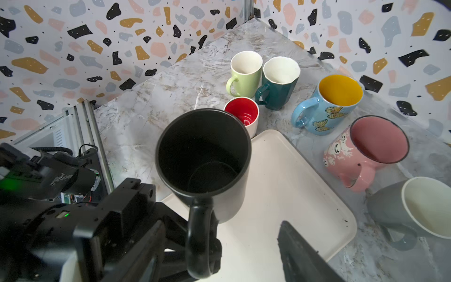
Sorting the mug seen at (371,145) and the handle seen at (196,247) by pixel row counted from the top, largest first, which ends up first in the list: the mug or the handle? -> The handle.
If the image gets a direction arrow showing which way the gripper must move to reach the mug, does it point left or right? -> Right.
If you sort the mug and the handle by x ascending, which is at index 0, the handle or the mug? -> The handle.
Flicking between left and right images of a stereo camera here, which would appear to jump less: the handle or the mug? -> The mug.
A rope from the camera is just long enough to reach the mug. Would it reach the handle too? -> Yes.
